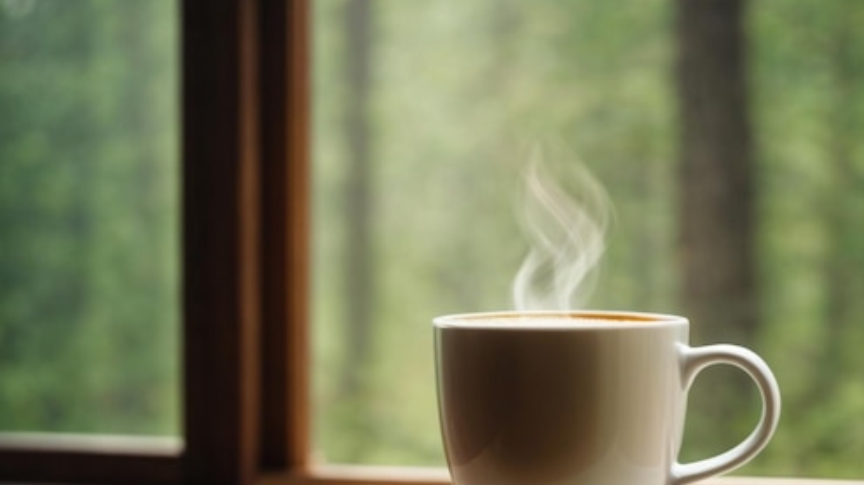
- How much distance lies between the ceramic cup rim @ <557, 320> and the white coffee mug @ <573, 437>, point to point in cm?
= 7.0
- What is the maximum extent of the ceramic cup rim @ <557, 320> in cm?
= 8.9
